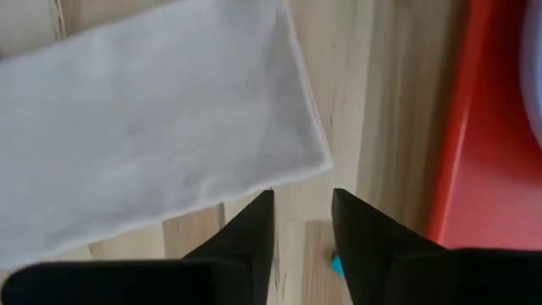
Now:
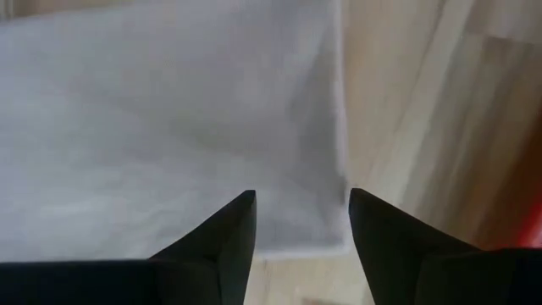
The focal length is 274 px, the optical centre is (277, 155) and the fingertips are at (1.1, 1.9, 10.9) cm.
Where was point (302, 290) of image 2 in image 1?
[304, 214]
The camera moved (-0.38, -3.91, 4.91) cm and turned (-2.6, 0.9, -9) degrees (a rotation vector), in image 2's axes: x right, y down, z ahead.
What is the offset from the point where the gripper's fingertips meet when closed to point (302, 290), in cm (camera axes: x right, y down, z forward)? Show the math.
Same point in image 1: (304, 214)
Lens distortion: small
Without the rotation = (304, 214) rotated by (2.6, -0.9, 9) degrees = (291, 204)
Parallax in y = 204 − 290 = -86 px
Pixels from centre = 204 − 155 = 49 px
Depth = (focal length × move down − pixels from centre × move ahead) / parallax = (274 × (-3.91) − 49 × 4.91) / (-86) = (-1071.34 − 240.59) / (-86) = -1311.93 / (-86) = 15.3 cm
Right of the camera = (x − centre x) × depth / focal length = (302 − 277) × 15.3 / 274 = 1.4 cm
Down from the camera = (y − centre y) × depth / focal length = (290 − 155) × 15.3 / 274 = 7.5 cm
Offset = (right, down, depth) − fingertips = (1.4, 7.5, 15.3) − (1.1, 1.9, 10.9) = (0.3, 5.6, 4.4) cm
Would closing now pinch that exact spot? no
